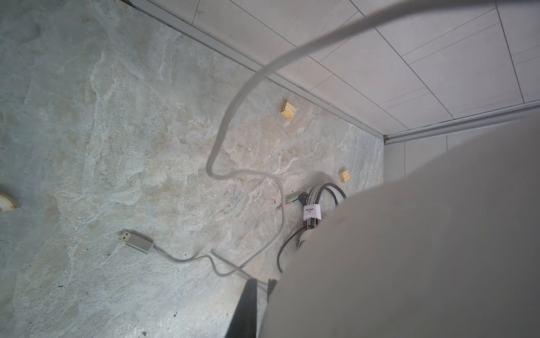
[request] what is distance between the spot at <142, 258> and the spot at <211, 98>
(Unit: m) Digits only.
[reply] 0.293
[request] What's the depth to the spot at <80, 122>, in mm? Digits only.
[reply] 271
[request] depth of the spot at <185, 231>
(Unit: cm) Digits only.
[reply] 34.0
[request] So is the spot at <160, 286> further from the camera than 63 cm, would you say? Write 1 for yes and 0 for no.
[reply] 0
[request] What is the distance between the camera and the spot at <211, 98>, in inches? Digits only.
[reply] 14.8
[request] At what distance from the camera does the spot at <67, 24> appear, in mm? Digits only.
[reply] 269
